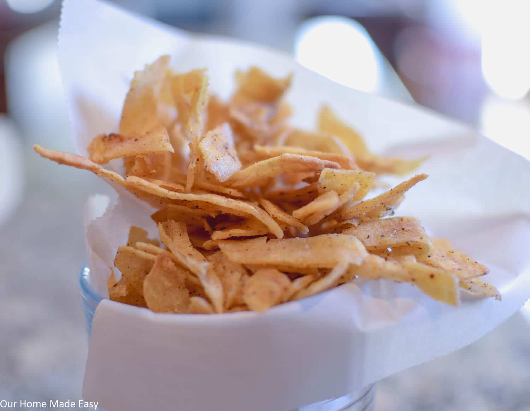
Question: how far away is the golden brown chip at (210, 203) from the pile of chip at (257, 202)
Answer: approx 1.9 cm

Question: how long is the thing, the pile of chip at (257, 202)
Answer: 15.2 cm or so.

